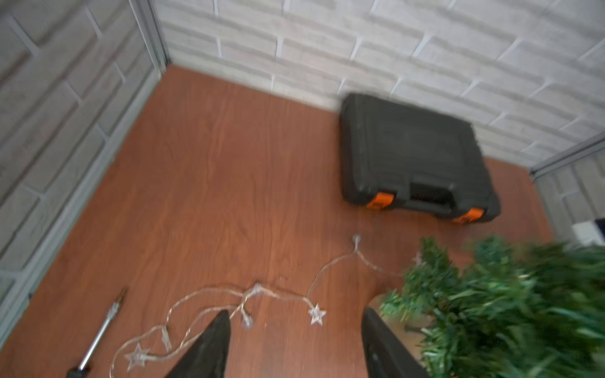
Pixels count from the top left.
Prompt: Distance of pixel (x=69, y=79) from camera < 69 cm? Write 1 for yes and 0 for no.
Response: 1

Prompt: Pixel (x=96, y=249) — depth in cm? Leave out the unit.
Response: 35.1

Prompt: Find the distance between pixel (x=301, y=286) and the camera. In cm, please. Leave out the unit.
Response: 38.6

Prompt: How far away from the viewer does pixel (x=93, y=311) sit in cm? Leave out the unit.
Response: 31.8

